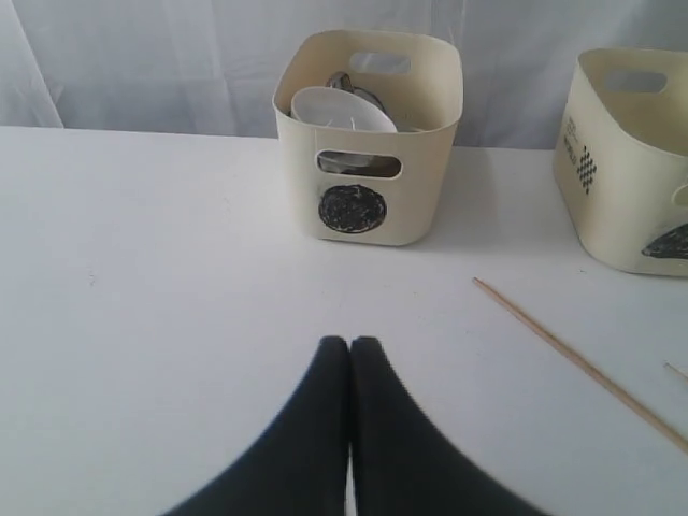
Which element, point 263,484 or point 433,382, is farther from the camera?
point 433,382

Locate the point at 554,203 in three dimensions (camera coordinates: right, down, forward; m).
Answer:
(0.248, -0.036, 0.622)

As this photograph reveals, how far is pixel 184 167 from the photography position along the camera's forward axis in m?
0.67

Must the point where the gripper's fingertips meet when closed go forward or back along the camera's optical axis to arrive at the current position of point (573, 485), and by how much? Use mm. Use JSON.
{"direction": "forward", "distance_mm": 244}

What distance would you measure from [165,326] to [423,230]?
26.7 cm

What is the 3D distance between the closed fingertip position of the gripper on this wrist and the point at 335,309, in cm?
36.8

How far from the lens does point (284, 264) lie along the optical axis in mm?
532

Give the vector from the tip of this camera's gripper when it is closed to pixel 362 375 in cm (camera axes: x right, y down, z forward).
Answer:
(0.2, -0.6, -2.3)

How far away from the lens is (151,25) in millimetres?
712

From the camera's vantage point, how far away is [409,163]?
0.47 meters

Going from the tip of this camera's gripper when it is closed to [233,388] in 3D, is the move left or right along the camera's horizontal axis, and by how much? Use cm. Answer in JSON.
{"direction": "left", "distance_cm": 8.7}

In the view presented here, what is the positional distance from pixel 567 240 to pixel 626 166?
123 millimetres

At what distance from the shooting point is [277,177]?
2.151 ft

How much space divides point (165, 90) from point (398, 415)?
2.531ft

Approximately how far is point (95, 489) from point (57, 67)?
2.028ft

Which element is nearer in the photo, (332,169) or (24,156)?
(332,169)

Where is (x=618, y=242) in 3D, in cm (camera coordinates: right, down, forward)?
(26.3, 0.8, 50.8)

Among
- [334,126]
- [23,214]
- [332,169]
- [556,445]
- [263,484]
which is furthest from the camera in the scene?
[23,214]

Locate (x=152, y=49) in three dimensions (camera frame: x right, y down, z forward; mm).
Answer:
(-261, -253, 733)

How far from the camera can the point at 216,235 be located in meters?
0.57

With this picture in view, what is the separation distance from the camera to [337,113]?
539mm

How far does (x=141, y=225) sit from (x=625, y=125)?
0.59 metres

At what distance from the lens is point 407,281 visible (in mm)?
517

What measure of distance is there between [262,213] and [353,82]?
212 millimetres

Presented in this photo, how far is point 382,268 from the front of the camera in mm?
530

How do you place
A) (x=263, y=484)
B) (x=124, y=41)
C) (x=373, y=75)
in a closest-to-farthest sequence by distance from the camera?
(x=263, y=484) < (x=373, y=75) < (x=124, y=41)

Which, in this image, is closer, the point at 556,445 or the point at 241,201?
the point at 556,445
